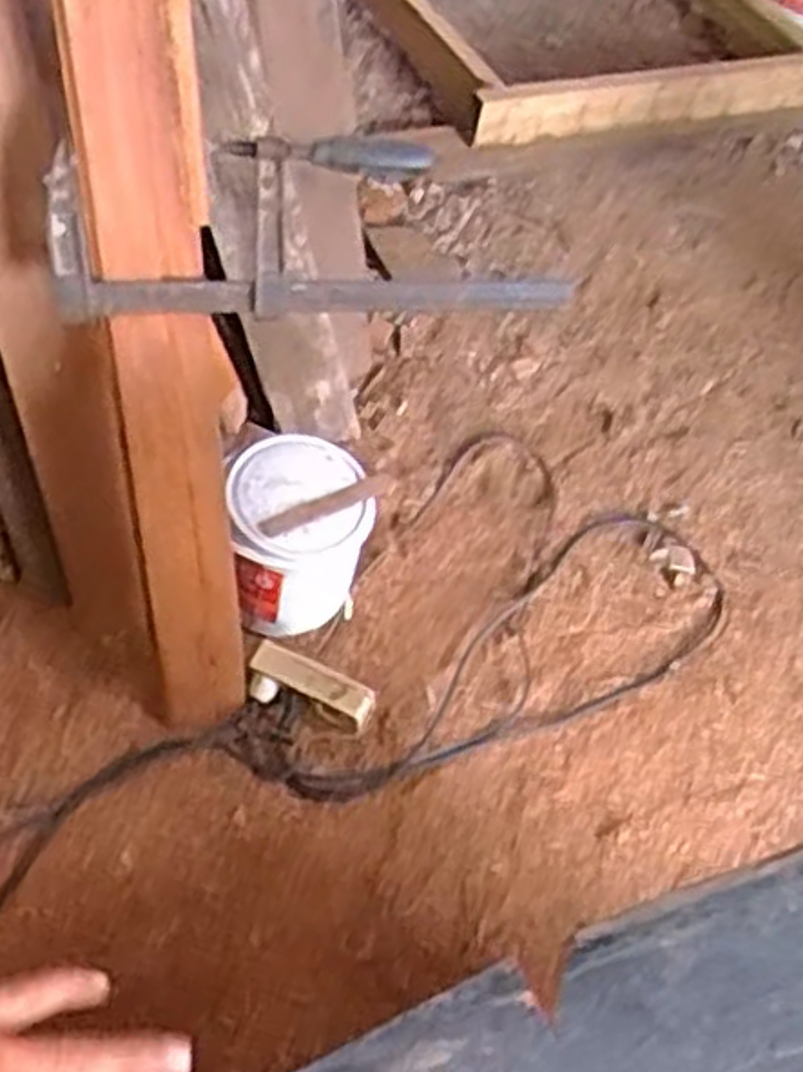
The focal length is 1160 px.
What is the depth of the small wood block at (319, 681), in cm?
139.1
